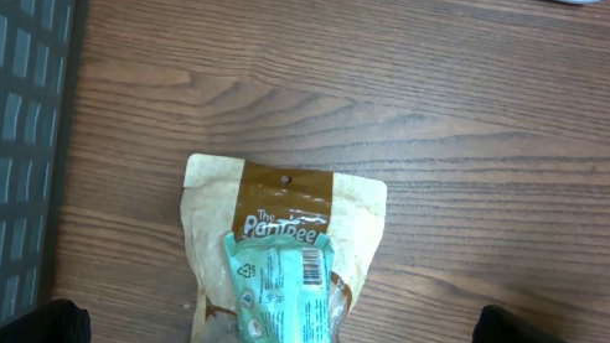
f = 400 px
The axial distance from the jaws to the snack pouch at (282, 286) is 136mm.
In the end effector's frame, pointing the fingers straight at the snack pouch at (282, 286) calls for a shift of 4mm right and 106mm down.
